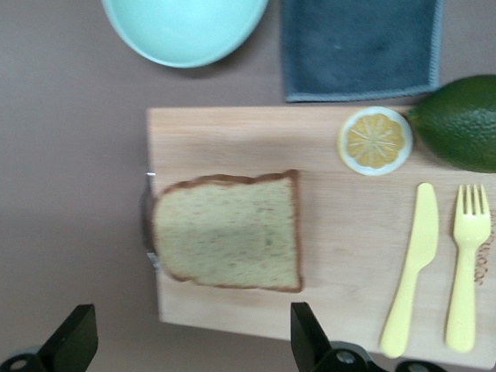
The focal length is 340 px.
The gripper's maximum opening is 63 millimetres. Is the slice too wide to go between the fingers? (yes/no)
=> Yes
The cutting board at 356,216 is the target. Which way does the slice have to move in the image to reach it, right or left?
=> Right
